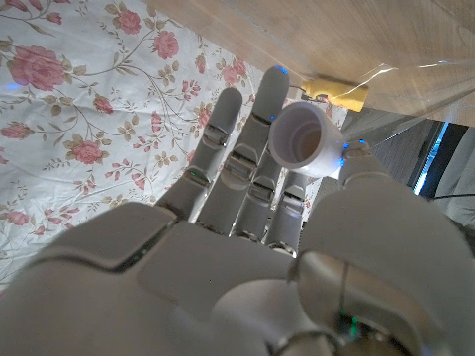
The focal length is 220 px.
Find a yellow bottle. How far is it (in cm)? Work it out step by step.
Position in the image: (348, 97)
Edges: (302, 83), (365, 99)
Size in pixels = √((365 − 302)² + (99 − 83)²) = 65 px
Real size ≈ 18.5 cm
Distance from the camera = focal length × real size ÷ size in pixels = 220 × 18.5 ÷ 65 = 62.6 cm
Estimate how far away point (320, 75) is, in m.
0.634
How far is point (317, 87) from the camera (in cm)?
64.9
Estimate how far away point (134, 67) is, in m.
0.564
